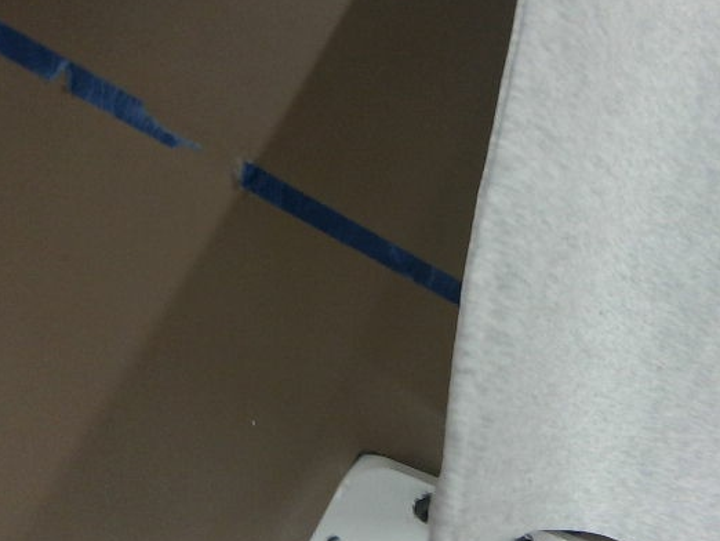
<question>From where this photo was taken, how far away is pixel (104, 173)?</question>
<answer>0.242 m</answer>
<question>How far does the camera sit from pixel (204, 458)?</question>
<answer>0.268 m</answer>
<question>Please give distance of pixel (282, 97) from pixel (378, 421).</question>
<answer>0.144 m</answer>
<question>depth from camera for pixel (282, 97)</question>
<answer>0.251 m</answer>
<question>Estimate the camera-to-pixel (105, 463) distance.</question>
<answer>0.259 m</answer>
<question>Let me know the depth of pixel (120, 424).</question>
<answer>0.258 m</answer>
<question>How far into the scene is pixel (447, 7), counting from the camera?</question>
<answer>0.255 m</answer>
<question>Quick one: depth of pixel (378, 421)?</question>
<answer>0.285 m</answer>
